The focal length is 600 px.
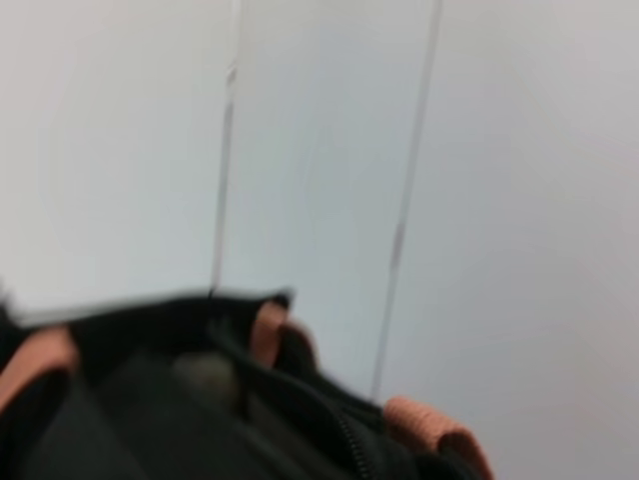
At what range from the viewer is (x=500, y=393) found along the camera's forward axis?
0.56m

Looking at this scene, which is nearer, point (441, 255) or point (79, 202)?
point (441, 255)

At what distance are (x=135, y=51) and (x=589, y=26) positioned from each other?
550 millimetres

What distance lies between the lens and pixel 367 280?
0.67 m

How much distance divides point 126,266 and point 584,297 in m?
0.61

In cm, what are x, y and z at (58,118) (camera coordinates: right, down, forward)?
(-33.3, -15.3, 76.0)

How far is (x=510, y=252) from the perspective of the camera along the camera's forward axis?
540mm

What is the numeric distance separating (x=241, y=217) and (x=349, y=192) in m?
0.23

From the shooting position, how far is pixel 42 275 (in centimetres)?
80.0

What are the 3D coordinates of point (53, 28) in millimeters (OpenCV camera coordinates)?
(-326, -255, 730)

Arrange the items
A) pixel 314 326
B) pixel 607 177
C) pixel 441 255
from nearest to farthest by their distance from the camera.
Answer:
pixel 607 177, pixel 441 255, pixel 314 326

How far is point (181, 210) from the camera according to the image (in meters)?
0.87

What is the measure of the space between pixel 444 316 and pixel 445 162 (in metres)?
0.15

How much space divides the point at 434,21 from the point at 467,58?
0.06m

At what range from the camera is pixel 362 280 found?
2.236 ft

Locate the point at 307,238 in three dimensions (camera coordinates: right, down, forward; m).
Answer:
(-0.024, -0.004, 0.756)

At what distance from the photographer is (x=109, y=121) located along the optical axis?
791mm

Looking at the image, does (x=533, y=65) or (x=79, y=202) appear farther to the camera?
(x=79, y=202)

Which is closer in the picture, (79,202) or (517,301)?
(517,301)

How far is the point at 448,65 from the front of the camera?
1.901 feet

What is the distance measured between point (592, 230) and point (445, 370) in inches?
8.02

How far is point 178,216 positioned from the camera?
0.87m

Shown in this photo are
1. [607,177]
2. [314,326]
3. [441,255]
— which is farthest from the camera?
[314,326]
